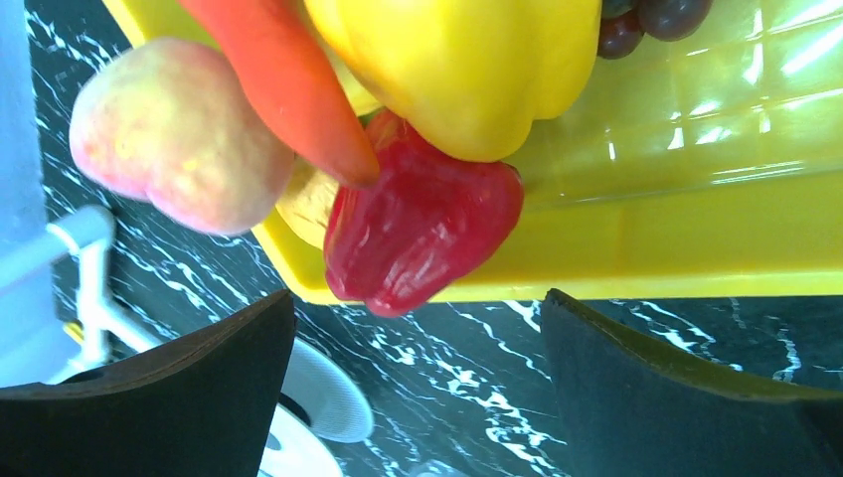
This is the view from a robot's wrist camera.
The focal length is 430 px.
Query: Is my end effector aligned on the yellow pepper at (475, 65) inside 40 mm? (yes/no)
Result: No
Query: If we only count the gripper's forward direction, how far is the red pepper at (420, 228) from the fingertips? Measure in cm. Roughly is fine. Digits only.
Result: 2
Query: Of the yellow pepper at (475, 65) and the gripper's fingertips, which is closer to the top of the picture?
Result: The yellow pepper at (475, 65)
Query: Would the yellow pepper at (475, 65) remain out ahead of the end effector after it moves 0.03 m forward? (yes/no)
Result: No
